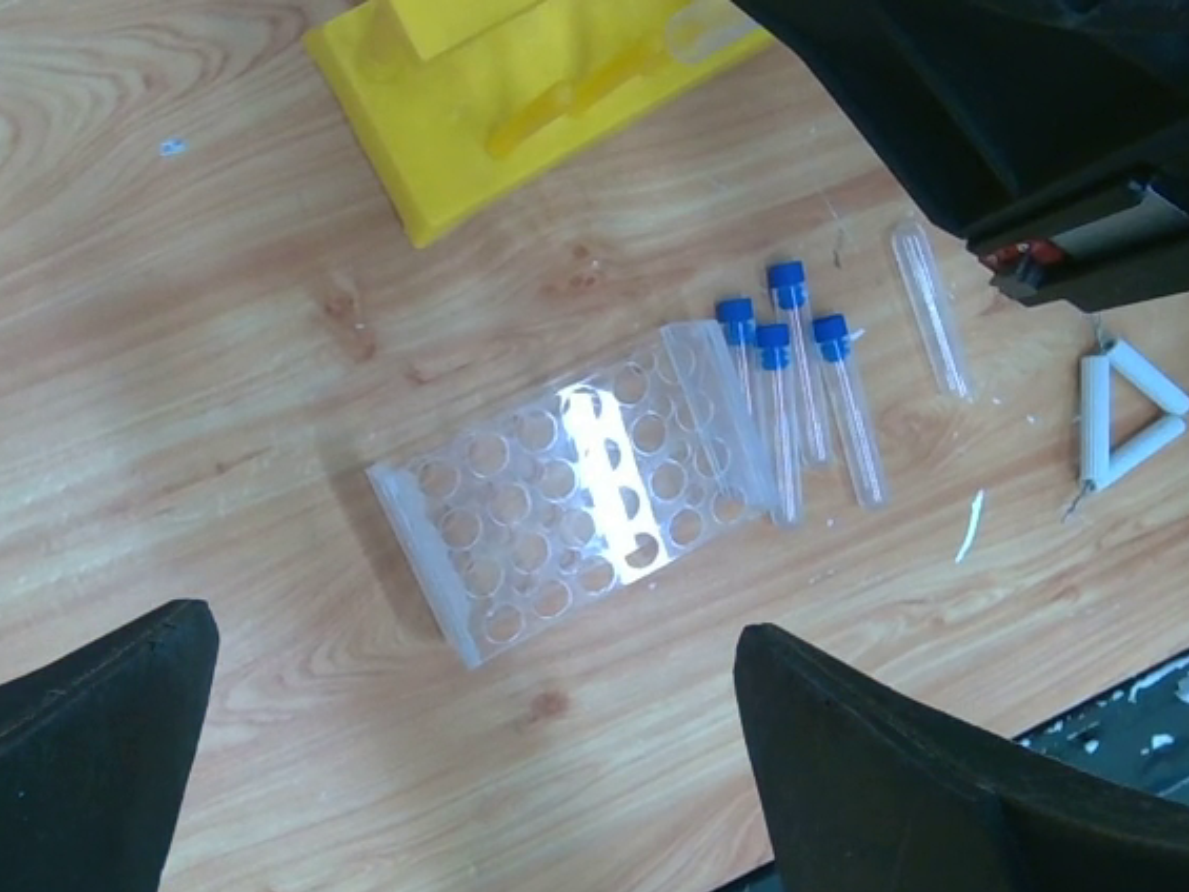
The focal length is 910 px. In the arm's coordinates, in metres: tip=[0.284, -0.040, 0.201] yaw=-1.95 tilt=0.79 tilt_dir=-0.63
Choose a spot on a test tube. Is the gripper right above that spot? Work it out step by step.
Test tube: pixel (828, 327)
Going straight down, the gripper lands at: (352, 504)
Error right in the image: about 0.187 m
Error up in the image: about 0.071 m
Image right, in the arm's axes = (cos(yaw), sin(yaw)) = (cos(-1.95), sin(-1.95)) = (-0.370, -0.929)
Image up, in the arm's axes = (-sin(yaw), cos(yaw)) = (0.929, -0.370)
Move = error right * image right + error up * image up = 0.187 * (-0.370, -0.929) + 0.071 * (0.929, -0.370) = (-0.003, -0.200) m
Goal = tip + move = (0.284, -0.040) + (-0.003, -0.200) = (0.281, -0.240) m
Distance to move = sqrt((-0.003)^2 + (-0.200)^2) = 0.200 m
Lined up (within 0.02 m)? 0.200 >= 0.02, so no
